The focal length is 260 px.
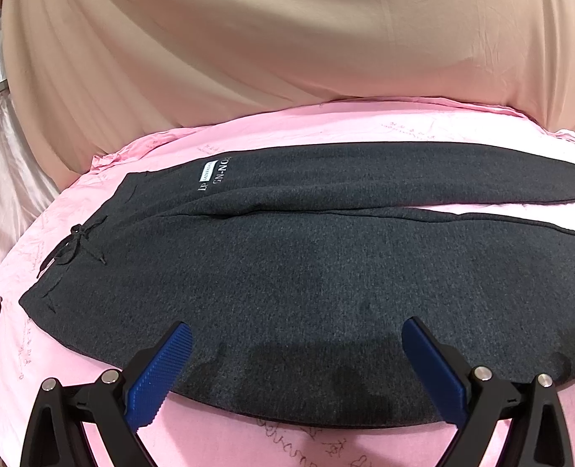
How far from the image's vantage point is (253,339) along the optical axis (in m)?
0.15

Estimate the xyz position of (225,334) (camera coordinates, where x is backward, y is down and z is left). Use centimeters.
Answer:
(-15.7, 6.6, 4.1)

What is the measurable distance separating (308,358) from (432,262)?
0.11 meters

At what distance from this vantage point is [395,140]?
1.179 ft

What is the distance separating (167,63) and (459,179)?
1.710 feet

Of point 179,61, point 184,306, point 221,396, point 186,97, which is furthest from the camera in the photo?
point 186,97

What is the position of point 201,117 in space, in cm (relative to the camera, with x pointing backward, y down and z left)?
(-49.5, -25.0, 18.4)

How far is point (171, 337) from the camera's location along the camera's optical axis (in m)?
0.10

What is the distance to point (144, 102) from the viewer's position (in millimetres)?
466

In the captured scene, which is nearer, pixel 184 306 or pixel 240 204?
pixel 184 306

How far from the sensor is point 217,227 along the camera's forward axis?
0.788 ft

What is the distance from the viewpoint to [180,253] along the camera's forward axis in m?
0.22

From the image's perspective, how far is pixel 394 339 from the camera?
0.13m

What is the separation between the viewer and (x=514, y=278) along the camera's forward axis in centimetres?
13.8

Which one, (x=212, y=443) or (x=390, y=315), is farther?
(x=390, y=315)

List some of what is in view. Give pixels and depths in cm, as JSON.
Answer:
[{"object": "pink bed", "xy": [297, 455], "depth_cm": 9.5}]

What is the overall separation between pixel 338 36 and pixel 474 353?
0.42 m

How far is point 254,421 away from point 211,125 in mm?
544
